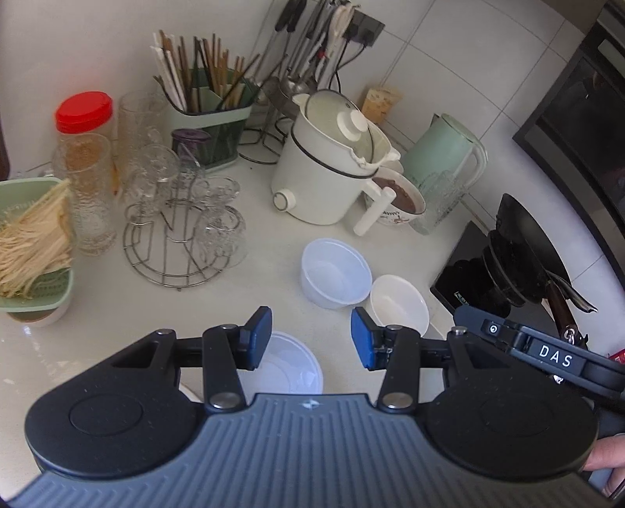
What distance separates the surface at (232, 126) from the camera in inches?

roughly 19.1 in

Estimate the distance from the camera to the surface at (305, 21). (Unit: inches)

roughly 17.1 in

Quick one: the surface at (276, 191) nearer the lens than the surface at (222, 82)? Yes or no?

no

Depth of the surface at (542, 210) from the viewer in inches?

roughly 29.7 in

